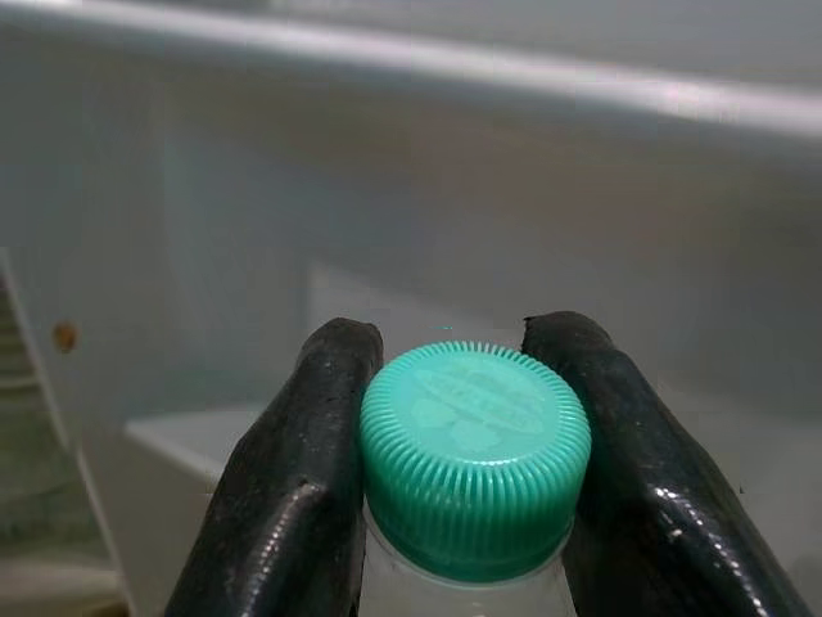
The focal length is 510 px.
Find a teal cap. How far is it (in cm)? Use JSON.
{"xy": [474, 456], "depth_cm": 6.0}
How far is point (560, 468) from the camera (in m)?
0.061
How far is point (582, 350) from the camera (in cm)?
7.7
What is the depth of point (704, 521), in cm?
5.5
